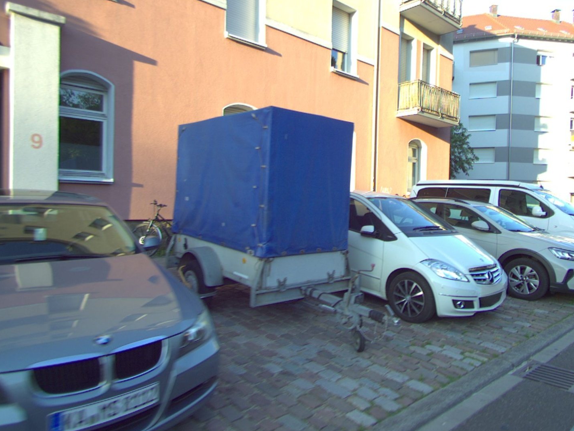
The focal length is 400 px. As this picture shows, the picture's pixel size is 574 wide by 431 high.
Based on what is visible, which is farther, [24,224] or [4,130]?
[4,130]

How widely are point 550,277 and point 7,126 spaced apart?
30.1ft

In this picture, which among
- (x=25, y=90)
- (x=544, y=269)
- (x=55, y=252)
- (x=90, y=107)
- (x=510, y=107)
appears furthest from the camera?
(x=510, y=107)

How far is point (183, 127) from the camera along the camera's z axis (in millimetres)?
5671

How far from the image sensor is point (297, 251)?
14.6ft

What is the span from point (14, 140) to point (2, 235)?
3009 millimetres

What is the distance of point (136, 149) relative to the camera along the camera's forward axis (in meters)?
8.26

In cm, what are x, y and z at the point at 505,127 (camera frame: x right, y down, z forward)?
(1905, -741, 3490)

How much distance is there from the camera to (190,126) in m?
5.53

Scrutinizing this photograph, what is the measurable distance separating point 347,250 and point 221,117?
2.22 metres

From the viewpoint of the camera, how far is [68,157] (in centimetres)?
782

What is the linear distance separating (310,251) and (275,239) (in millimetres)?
546

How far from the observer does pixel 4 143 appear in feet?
22.3

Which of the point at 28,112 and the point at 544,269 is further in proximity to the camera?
the point at 28,112

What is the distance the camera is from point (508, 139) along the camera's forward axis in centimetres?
3484

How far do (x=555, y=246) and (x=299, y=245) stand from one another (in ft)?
14.0

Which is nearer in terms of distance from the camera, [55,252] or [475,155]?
[55,252]

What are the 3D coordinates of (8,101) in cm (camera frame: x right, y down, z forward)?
(-484, -191, 685)

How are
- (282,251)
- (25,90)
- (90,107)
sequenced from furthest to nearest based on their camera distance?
(90,107) → (25,90) → (282,251)

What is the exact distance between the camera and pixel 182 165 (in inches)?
224

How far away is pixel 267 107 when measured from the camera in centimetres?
412

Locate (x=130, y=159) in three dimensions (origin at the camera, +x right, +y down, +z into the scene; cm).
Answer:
(-325, -113, 824)

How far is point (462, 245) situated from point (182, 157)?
398 centimetres
